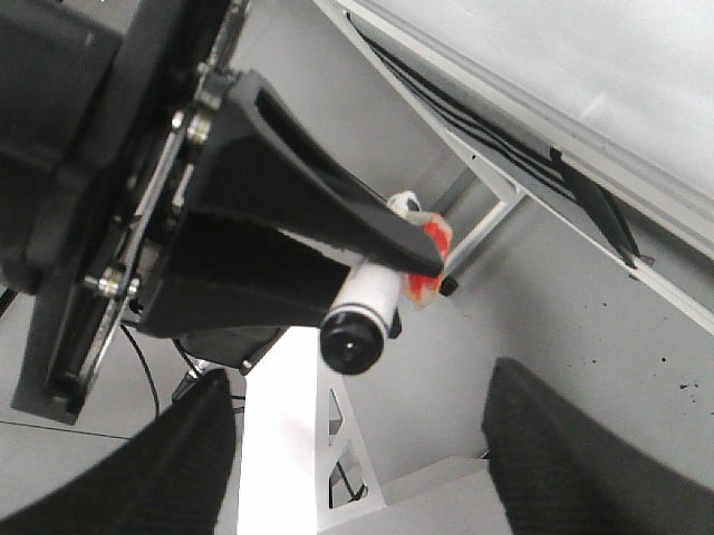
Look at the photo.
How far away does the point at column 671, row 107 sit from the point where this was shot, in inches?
9.8
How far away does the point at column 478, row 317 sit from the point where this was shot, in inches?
50.5
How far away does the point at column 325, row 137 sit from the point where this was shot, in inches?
41.4
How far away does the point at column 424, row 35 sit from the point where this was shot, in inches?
18.7
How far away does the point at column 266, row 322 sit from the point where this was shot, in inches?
5.8
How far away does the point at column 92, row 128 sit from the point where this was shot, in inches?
4.2
